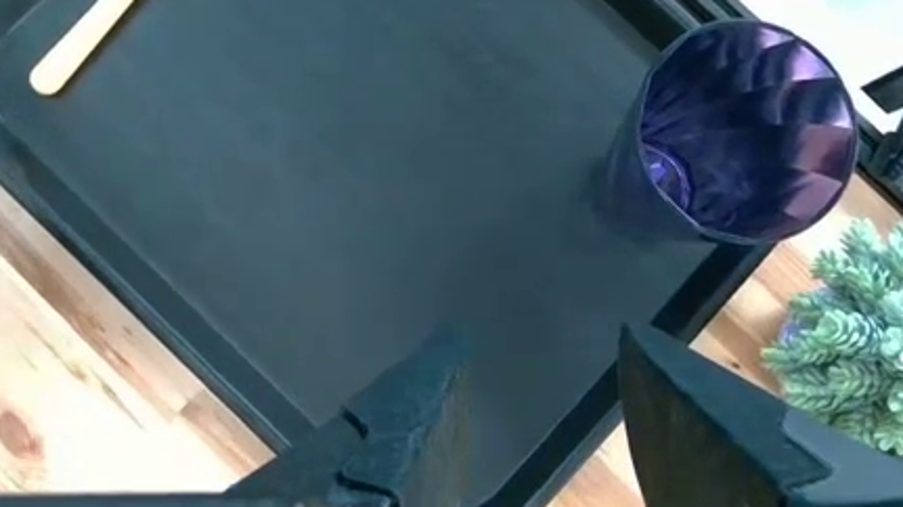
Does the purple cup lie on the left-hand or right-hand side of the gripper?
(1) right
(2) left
1
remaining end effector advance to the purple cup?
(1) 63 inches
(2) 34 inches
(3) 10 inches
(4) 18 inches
3
